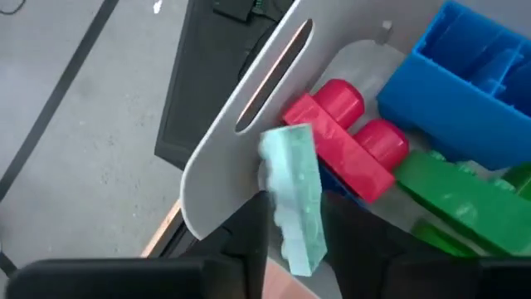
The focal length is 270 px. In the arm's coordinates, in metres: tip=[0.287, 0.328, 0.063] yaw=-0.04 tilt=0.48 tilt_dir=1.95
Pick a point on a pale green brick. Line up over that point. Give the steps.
Pale green brick: pixel (294, 195)
Where the gripper would land: (293, 198)
Gap right in the picture ~ 0.000 m
Gap up in the picture ~ 0.001 m
Picture right, in the arm's axes = (cos(yaw), sin(yaw)) = (cos(-0.04), sin(-0.04)) = (0.999, -0.040)
Picture up, in the arm's axes = (-sin(yaw), cos(yaw)) = (0.040, 0.999)
Move = gap right * picture right + gap up * picture up = 0.000 * (0.999, -0.040) + 0.001 * (0.040, 0.999) = (0.000, 0.001) m
Target = tip + move = (0.287, 0.328) + (0.000, 0.001) = (0.287, 0.329) m
Distance to move = sqrt(0.000**2 + 0.001**2) = 0.001 m
Lined up before the move (within 0.02 m)? 0.001 < 0.02, so yes
